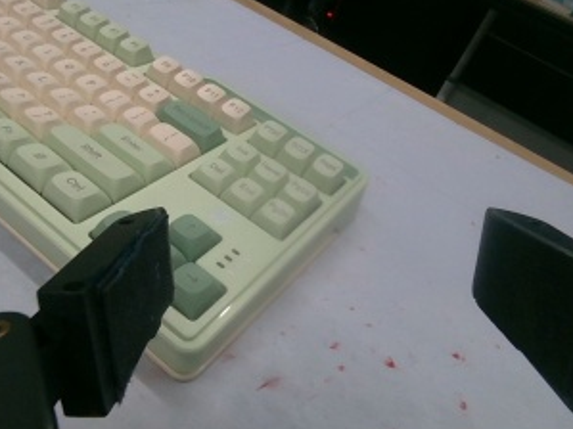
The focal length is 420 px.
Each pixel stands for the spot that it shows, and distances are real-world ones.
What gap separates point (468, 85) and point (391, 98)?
1329 mm

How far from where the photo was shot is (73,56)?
0.247 m

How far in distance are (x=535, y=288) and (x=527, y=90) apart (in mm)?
1680

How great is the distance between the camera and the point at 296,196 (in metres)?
0.205

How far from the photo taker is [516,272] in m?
0.085

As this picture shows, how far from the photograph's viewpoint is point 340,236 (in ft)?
0.812

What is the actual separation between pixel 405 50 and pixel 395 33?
3.45 inches

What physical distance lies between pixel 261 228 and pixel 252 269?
0.079 ft

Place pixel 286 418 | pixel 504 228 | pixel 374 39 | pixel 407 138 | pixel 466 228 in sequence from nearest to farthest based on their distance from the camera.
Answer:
pixel 504 228
pixel 286 418
pixel 466 228
pixel 407 138
pixel 374 39

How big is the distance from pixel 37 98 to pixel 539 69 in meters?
1.634

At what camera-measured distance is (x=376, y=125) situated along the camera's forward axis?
37.4 cm

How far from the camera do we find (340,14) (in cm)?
191.5

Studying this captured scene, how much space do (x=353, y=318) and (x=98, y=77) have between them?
0.629ft

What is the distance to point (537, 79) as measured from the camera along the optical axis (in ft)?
4.737

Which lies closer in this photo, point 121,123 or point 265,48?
point 121,123

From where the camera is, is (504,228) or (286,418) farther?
(286,418)

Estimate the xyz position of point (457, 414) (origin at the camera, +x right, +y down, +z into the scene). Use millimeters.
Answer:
(76, 89, 182)

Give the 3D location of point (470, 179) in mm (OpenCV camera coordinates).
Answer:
(157, -30, 353)

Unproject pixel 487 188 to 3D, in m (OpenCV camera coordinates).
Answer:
(0.170, -0.022, 0.349)

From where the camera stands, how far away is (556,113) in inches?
57.56

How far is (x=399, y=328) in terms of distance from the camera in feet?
0.686

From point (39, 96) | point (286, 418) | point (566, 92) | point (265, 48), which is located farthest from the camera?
point (566, 92)

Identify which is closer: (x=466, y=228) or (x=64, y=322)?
(x=64, y=322)
